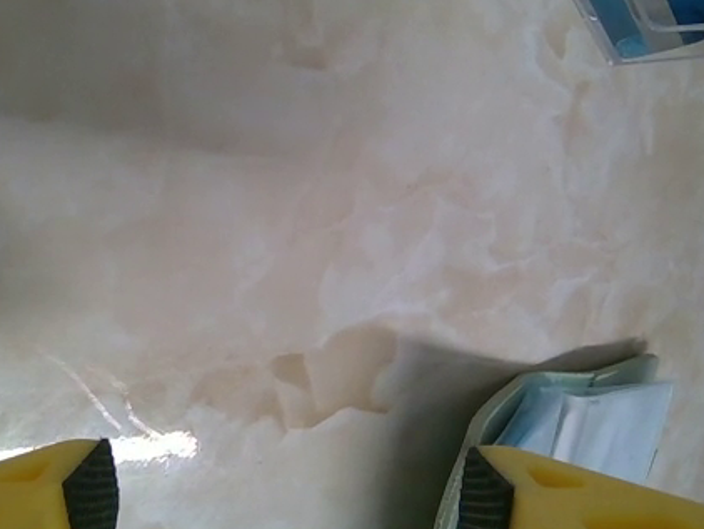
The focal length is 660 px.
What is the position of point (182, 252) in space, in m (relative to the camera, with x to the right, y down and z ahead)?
(-0.033, -0.002, 0.126)

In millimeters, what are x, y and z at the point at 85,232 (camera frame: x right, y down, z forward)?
(-47, -6, 112)

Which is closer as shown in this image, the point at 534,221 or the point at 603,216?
the point at 534,221

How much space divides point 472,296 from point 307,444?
64 millimetres

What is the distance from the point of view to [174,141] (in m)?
0.12

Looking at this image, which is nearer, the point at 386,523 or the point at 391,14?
the point at 391,14

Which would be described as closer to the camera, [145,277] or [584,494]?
[584,494]

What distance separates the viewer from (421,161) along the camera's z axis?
16.3 centimetres

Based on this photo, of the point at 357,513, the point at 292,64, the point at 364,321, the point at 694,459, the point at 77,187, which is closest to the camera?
the point at 77,187

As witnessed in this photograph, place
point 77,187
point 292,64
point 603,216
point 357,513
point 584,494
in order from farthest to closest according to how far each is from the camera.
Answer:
point 603,216 > point 357,513 > point 292,64 > point 77,187 > point 584,494

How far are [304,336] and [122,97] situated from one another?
0.07 meters

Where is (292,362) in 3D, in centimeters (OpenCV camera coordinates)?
(-1.4, 2.3, 15.4)

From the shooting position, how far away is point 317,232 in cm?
14.8

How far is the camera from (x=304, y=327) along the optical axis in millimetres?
154

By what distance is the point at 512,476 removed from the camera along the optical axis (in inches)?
3.23

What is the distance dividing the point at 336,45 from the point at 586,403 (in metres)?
0.16

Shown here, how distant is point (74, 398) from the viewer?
120 mm

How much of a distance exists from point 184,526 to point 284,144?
0.288 feet

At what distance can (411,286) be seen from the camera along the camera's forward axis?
17.5 centimetres

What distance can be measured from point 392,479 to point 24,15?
6.05 inches

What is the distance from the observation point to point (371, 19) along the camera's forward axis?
5.54 inches

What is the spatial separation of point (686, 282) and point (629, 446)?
0.08 m

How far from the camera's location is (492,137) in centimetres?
17.9
